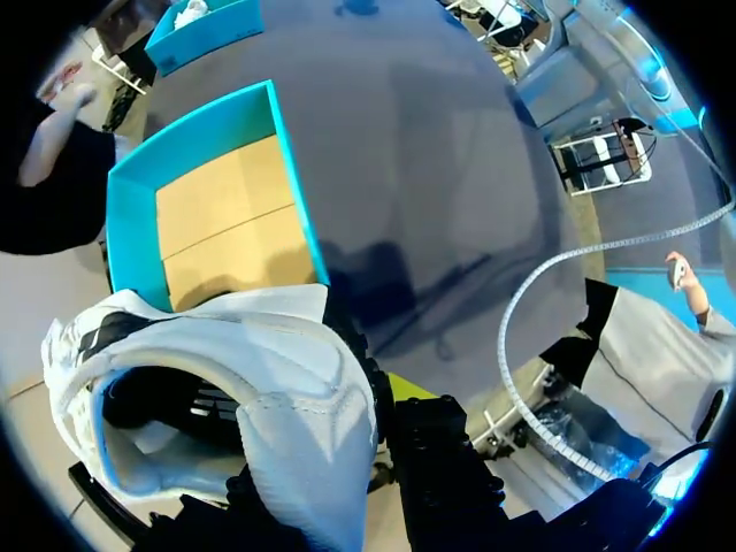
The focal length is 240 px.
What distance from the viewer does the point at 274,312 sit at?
10.2 cm

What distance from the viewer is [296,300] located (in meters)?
0.112

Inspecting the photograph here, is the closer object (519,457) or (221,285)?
(221,285)

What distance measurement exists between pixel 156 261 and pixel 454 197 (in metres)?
0.556

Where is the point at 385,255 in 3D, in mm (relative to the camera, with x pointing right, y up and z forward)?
(31, 42, 392)

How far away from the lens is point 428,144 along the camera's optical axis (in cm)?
39.9

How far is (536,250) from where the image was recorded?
0.444m

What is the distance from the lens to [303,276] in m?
0.369

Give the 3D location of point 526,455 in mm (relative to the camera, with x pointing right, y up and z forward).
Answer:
(1199, -1310, 1168)

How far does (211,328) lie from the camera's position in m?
0.073

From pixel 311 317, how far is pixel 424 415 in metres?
0.061

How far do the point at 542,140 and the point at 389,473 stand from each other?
1.799 m

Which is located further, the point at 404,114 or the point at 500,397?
the point at 500,397

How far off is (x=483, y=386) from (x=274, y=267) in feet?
1.525

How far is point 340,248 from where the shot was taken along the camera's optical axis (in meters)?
0.381

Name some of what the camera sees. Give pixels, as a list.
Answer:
- white shoe (266, 368)

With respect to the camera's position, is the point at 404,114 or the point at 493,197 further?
the point at 493,197

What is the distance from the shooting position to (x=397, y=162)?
391mm
